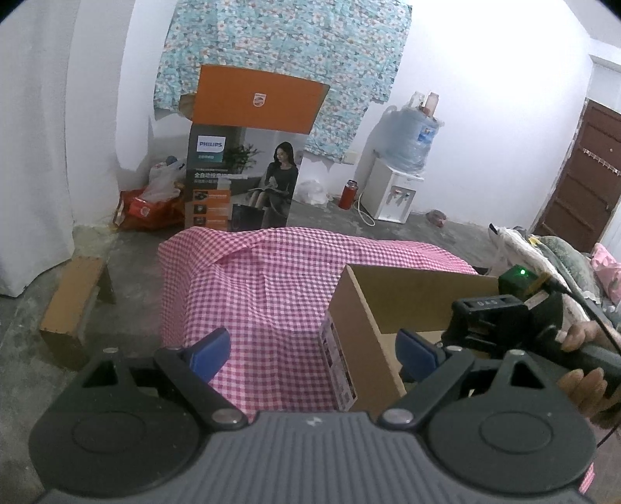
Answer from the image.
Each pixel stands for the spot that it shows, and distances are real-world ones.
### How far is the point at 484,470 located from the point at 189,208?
About 1.164 meters.

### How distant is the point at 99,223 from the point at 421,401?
I get 1.470 meters.

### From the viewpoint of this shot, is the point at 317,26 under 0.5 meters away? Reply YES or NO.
NO

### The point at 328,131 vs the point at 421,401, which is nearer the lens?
Looks like the point at 421,401.

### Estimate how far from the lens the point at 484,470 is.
I'd estimate 0.038 meters.

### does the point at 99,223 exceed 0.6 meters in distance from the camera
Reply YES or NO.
YES

